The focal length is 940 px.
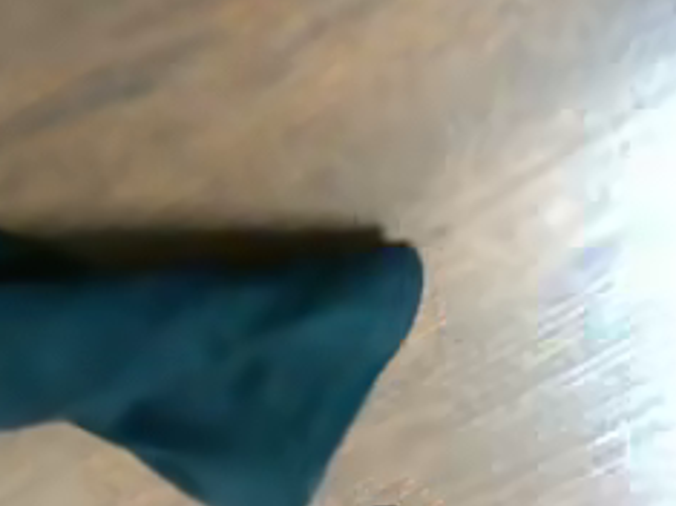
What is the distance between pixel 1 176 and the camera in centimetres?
24.1

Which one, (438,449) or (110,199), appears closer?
(110,199)

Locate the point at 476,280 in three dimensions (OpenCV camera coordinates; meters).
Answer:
(0.034, 0.007, 0.254)

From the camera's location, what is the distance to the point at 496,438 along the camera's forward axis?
10.43 inches

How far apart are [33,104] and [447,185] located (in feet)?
0.361

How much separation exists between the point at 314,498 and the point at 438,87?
0.118 meters

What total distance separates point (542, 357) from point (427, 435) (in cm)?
3.7

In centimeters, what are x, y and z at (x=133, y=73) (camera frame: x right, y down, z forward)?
(-5.3, -4.7, 23.6)

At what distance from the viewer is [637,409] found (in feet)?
0.867

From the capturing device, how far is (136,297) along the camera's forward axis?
0.245m

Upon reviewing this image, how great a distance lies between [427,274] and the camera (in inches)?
9.96

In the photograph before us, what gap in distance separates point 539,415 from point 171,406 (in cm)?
9.8

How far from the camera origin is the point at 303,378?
256 millimetres

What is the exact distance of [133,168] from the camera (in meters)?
0.242

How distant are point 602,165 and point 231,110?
9.4 cm

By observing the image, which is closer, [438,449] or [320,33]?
[320,33]

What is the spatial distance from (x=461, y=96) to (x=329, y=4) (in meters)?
0.040

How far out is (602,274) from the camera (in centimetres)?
25.5

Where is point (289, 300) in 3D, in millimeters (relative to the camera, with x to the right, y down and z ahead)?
(-14, 12, 248)

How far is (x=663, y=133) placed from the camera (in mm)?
246
